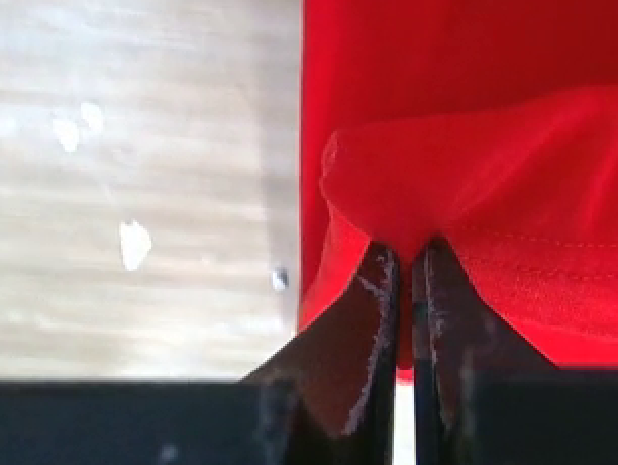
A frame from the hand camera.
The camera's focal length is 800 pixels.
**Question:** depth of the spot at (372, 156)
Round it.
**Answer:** About 6in.

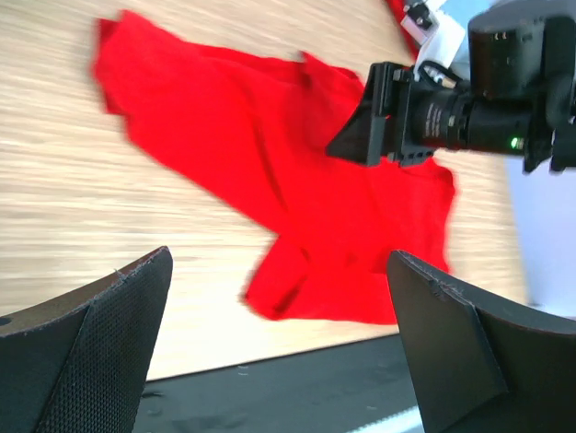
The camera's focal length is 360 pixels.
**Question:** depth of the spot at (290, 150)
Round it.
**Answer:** About 19in.

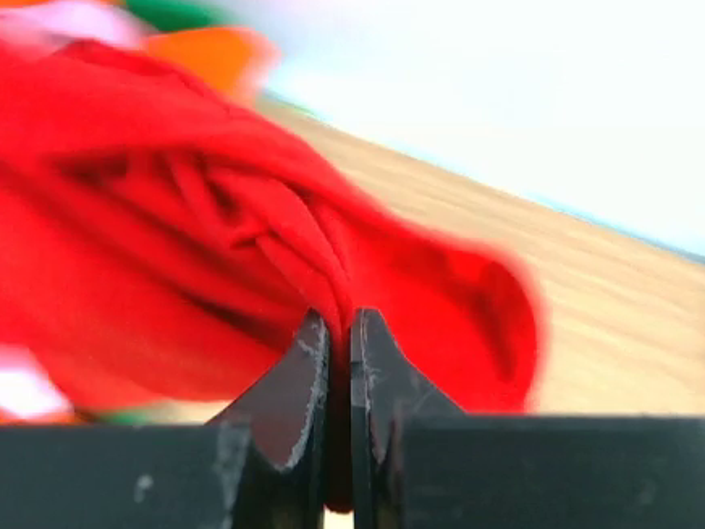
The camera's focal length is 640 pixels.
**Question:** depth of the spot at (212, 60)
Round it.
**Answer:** About 19in.

